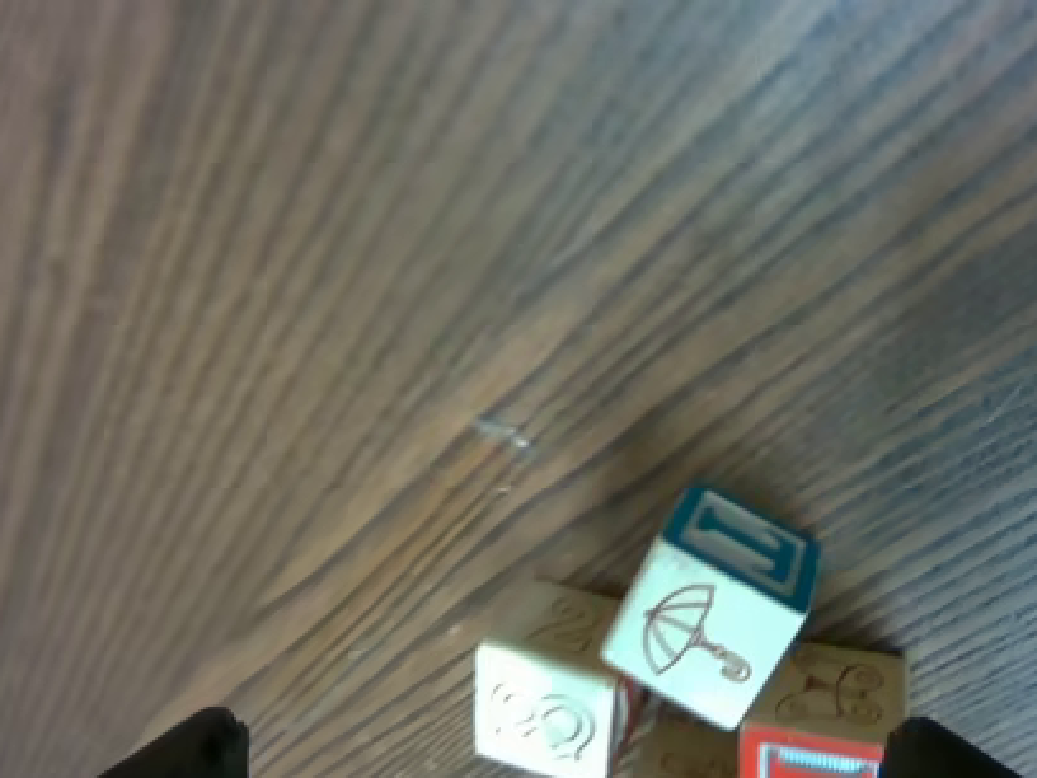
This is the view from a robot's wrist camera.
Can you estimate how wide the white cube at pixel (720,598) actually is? 2.9 cm
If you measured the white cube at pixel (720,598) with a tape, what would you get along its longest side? 4.0 cm
